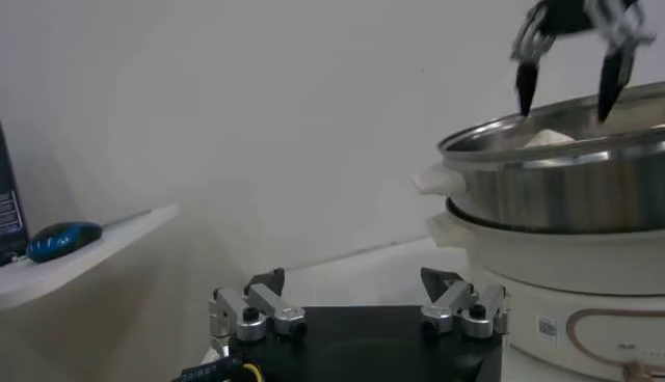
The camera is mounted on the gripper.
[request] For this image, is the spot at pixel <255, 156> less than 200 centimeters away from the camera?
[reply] yes
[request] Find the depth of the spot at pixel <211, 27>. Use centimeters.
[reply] 64.3 centimeters
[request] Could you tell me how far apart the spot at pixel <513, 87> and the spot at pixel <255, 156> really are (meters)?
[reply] 0.518 meters
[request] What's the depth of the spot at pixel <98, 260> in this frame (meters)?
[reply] 0.410 meters
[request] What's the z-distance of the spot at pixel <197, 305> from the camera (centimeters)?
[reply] 76.3 centimeters
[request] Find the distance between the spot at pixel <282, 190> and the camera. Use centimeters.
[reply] 70.3 centimeters
